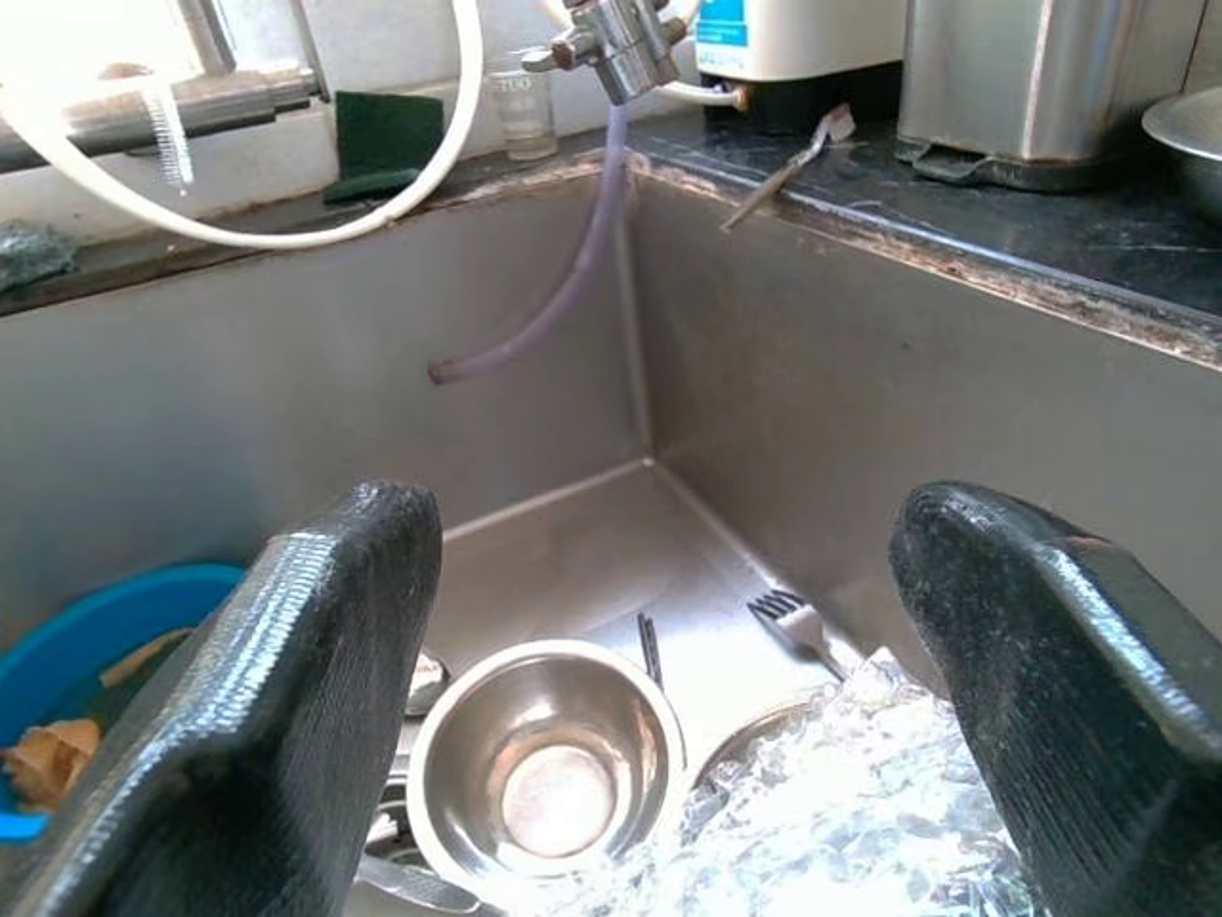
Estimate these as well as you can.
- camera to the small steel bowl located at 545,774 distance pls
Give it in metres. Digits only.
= 0.386
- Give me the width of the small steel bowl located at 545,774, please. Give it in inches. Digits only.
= 5.0
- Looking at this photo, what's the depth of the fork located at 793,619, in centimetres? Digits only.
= 43.1
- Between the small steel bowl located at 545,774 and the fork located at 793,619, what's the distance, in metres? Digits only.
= 0.159
